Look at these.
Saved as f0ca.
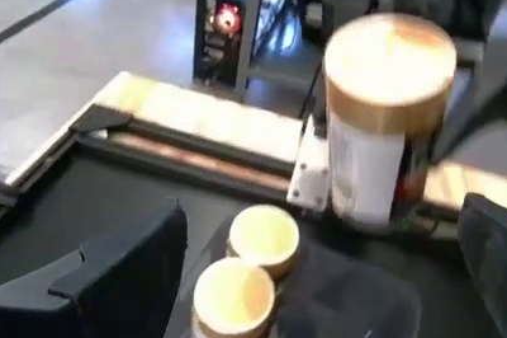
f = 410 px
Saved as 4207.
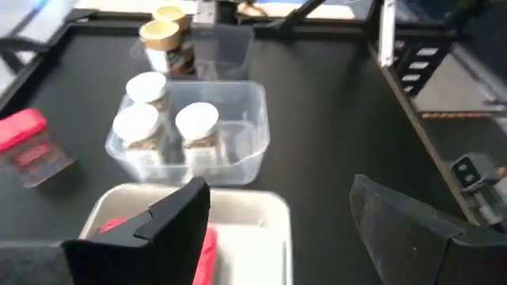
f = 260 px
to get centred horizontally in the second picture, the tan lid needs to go right.
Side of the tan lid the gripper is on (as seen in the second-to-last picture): left
